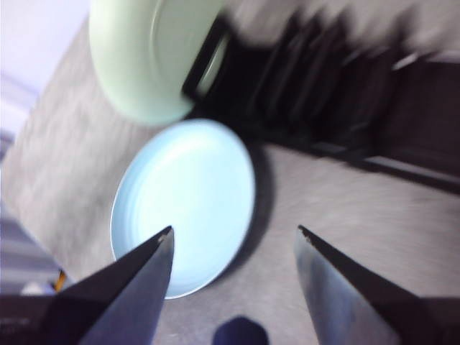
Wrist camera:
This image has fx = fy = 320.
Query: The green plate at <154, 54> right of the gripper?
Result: no
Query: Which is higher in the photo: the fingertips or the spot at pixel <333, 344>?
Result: The fingertips are higher in the photo.
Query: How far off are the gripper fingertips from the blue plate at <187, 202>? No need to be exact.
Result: 10 inches from the fingertips.
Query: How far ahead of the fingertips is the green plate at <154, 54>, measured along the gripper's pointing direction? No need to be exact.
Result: Estimated 7 inches.
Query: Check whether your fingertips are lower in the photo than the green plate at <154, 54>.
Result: Yes.
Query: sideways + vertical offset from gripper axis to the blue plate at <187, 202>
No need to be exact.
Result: Shift 2 inches to the left and 4 inches down.
